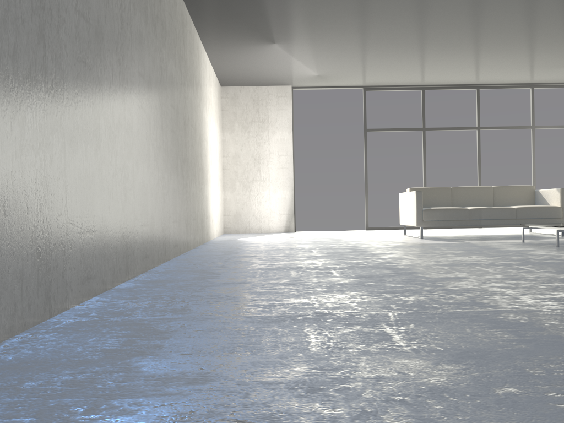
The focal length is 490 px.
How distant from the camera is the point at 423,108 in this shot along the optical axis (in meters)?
8.51

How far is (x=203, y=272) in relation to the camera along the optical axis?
3177 mm

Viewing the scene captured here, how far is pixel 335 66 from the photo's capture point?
7236 mm

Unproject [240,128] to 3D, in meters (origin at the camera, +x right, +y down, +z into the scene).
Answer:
(-0.71, -1.41, 8.30)

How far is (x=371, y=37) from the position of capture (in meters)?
6.03

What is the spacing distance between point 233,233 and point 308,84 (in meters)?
2.83

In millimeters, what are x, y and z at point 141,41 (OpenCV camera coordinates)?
(-938, -1133, 3257)

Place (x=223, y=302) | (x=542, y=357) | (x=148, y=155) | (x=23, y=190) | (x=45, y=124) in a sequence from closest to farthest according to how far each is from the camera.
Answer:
1. (x=542, y=357)
2. (x=23, y=190)
3. (x=45, y=124)
4. (x=223, y=302)
5. (x=148, y=155)

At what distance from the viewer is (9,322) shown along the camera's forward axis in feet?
5.18

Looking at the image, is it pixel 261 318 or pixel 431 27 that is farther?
pixel 431 27

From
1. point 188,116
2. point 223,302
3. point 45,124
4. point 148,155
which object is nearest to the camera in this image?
point 45,124

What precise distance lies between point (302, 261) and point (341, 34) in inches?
133

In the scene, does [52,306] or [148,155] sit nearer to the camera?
[52,306]

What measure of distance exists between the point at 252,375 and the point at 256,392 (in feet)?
0.35

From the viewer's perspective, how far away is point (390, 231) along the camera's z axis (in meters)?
7.94

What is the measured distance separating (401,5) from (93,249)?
13.8 ft

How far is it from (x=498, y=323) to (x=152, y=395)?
117cm

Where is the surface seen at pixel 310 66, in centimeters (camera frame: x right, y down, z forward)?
(43, -214, 724)

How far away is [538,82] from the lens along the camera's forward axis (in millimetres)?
8464

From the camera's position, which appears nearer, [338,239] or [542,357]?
[542,357]

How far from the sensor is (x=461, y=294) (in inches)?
86.8

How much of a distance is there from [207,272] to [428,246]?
2.59m

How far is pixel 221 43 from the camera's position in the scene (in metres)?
6.13
